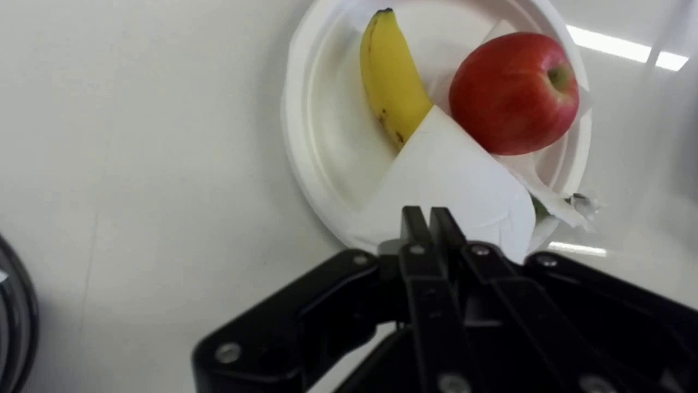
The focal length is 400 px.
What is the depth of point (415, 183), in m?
0.21
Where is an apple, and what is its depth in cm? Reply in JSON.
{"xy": [510, 93], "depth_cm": 22.6}
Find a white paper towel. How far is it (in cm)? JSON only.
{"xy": [461, 180], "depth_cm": 21.3}
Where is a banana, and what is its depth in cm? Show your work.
Position in the image: (393, 76)
Edge pixels: (365, 90), (416, 69)
Size in pixels = sqrt((416 - 365)^2 + (90 - 69)^2) = 55 px
Physical size ≈ 3.4 cm
Distance = focal length * physical size / size in pixels = 400 * 3.4 / 55 = 24.7 cm
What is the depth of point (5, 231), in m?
0.23
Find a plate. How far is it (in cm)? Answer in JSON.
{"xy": [340, 136], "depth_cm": 27.1}
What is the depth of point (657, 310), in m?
0.10
